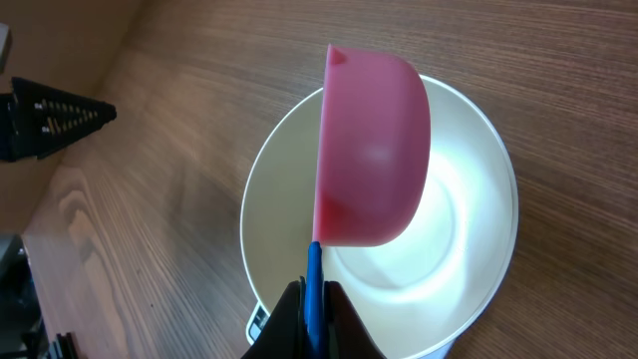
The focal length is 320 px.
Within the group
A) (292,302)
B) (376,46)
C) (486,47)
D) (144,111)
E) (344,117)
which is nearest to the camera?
(292,302)

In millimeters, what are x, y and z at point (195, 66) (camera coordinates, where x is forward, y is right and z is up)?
(521, -194, 182)

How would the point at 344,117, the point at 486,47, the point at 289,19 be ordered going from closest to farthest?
the point at 344,117, the point at 486,47, the point at 289,19

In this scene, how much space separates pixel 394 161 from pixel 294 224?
0.530 feet

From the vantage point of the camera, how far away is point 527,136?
9.27 inches

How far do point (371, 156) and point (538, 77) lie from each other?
0.713 feet

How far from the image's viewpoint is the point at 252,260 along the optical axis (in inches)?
8.60

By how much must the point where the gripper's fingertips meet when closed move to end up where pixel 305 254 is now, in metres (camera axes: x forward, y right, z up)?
(0.153, -0.008, -0.023)

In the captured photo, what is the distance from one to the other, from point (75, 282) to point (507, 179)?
672mm

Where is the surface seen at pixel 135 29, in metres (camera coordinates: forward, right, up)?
(0.708, -0.399, 0.330)

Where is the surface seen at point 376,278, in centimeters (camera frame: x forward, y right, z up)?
(24.3, 4.6, -7.5)

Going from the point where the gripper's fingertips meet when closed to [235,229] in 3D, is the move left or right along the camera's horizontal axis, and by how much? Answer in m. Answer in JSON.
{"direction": "left", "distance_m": 0.092}

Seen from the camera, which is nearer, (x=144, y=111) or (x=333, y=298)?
(x=333, y=298)

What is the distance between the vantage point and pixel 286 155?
0.791 feet

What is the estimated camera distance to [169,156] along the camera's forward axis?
1.610ft

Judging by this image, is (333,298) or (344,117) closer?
(333,298)

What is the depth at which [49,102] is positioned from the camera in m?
0.293

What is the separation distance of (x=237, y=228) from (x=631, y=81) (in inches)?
14.13

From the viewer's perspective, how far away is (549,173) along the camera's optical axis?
22.2 centimetres

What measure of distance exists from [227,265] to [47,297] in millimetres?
479

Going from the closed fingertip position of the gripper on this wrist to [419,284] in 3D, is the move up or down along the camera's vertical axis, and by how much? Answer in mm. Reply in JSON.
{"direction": "down", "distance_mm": 42}

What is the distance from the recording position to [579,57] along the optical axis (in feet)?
0.755

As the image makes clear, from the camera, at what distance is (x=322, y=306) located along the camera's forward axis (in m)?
0.077

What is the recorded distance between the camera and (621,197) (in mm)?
198

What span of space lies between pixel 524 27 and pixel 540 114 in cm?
7.7

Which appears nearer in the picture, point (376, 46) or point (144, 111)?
point (376, 46)

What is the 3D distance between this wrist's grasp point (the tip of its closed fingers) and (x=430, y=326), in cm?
12.0
